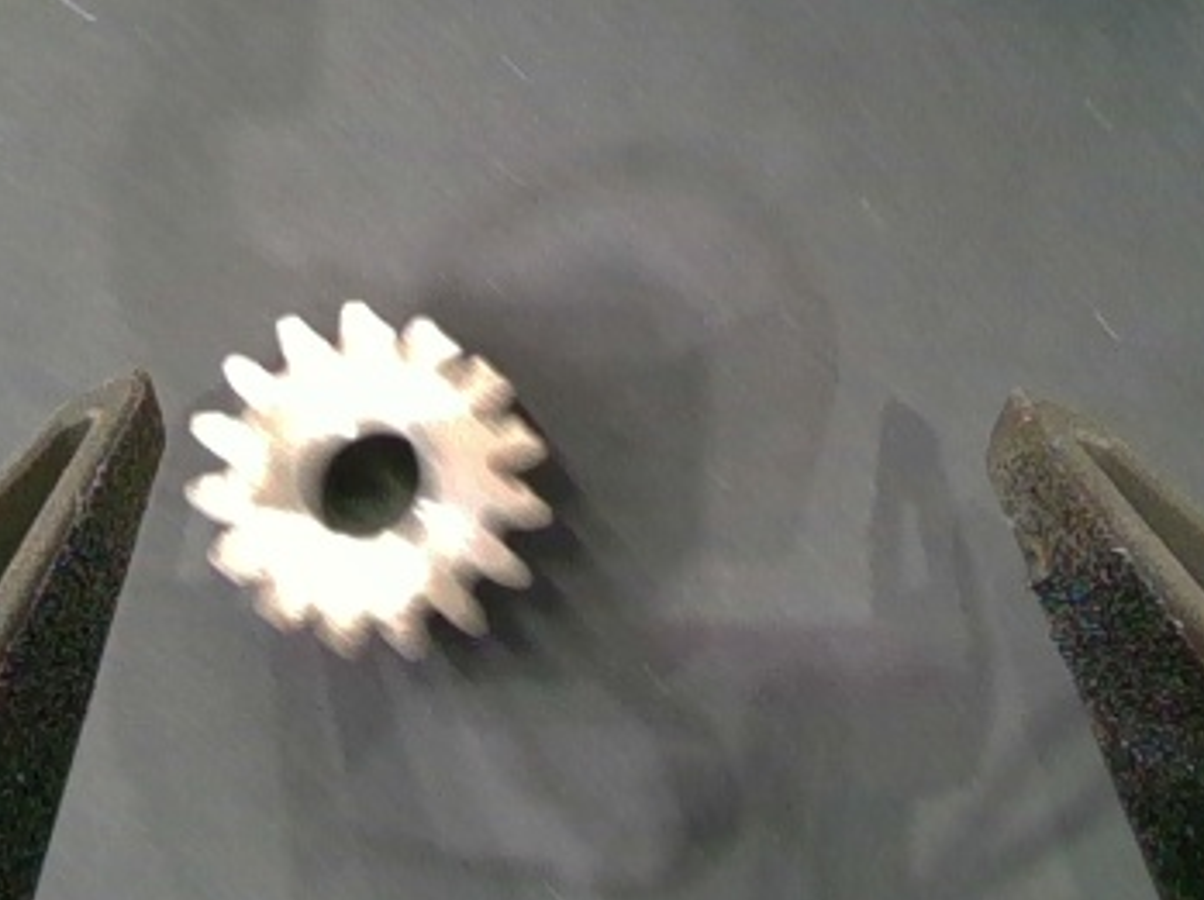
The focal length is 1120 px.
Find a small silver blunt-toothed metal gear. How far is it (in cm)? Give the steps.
Pixel: (381, 450)
Endpoints: (243, 357), (470, 584)
Apparent span = √((470 - 243)² + (584 - 357)²) = 321 px
Real span ≈ 4.0 cm
Depth = focal length × real span / apparent span = 1120 × 4.0 / 321 = 14.0 cm
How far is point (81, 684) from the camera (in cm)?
10.3
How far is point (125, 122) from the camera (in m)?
0.157
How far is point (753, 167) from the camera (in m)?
0.161
